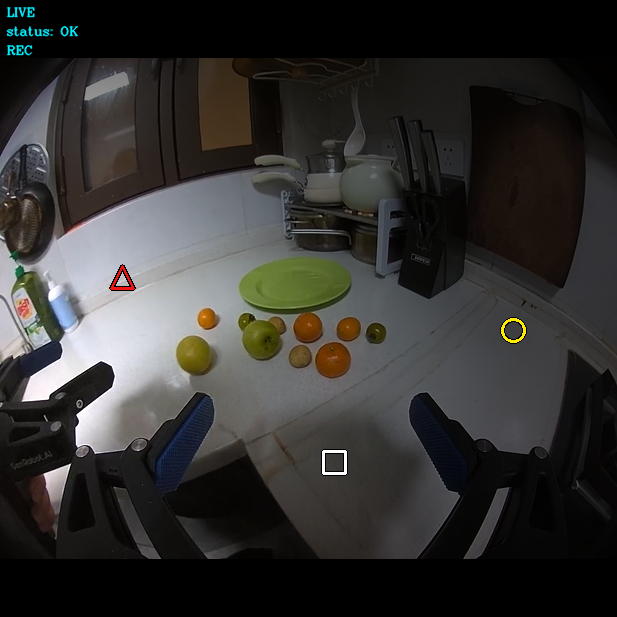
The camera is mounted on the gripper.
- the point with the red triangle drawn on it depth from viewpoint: 20.1 inches
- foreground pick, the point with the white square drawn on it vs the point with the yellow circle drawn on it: the point with the white square drawn on it
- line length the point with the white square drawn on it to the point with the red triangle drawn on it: 27.4 inches
